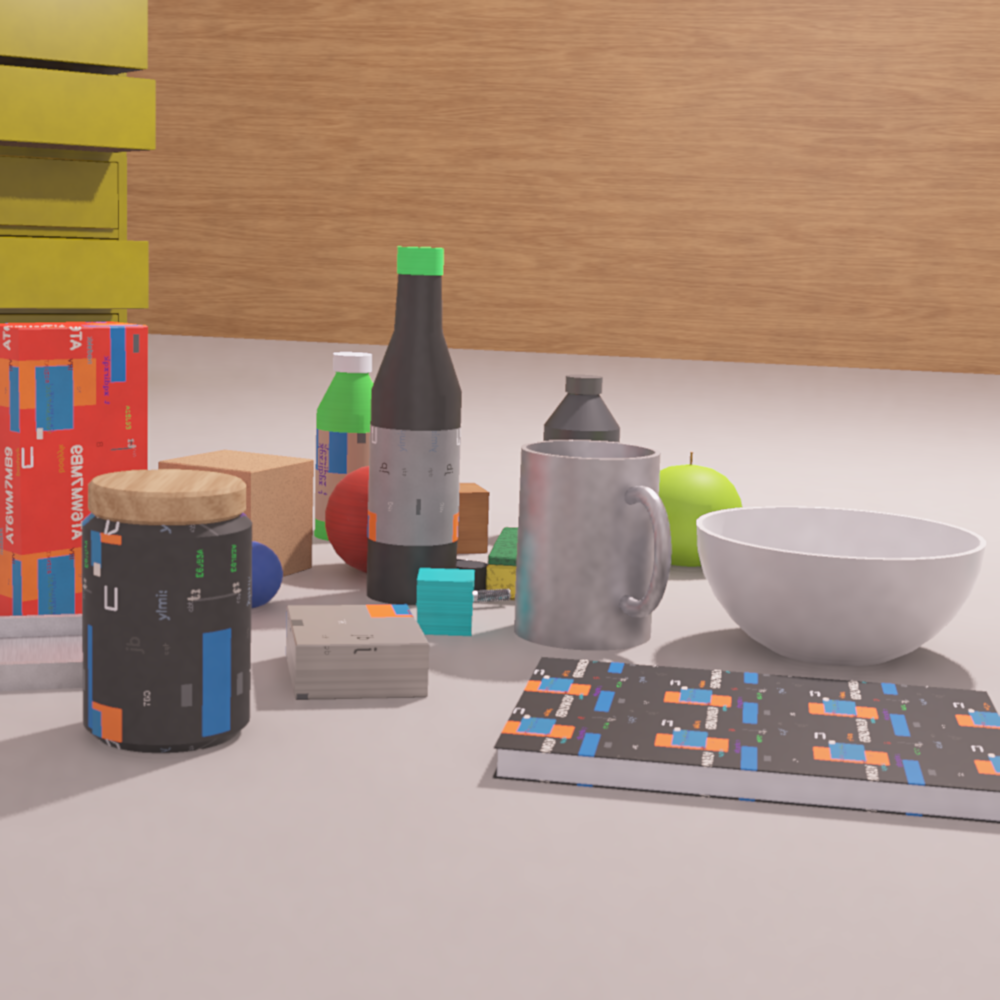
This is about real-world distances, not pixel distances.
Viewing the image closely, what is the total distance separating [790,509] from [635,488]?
154 mm

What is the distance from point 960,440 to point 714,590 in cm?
122.1

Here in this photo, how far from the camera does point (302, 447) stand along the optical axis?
1771 millimetres

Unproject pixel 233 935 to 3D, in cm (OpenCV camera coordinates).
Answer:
(-9.2, 15.0, 54.6)

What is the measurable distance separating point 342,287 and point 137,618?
2.74 meters

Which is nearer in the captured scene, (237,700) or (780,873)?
(780,873)

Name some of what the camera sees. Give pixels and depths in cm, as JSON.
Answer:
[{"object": "bowl", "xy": [838, 590], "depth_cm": 87.5}, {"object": "box", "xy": [356, 652], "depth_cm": 82.2}]

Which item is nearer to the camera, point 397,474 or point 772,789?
point 772,789

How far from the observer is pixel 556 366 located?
301.7 cm

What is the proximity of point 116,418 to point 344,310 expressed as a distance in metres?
2.47

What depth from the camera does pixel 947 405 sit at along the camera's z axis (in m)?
2.53

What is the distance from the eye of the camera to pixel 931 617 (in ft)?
2.94

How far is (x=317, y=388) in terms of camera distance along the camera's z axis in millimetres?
2434

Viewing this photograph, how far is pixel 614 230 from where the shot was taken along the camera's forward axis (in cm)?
329.0

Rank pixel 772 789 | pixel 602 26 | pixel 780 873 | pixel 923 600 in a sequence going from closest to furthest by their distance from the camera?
pixel 780 873 → pixel 772 789 → pixel 923 600 → pixel 602 26

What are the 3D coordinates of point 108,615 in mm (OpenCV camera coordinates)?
(-177, 52, 719)

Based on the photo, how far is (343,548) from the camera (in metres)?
1.10

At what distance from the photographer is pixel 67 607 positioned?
3.156 feet
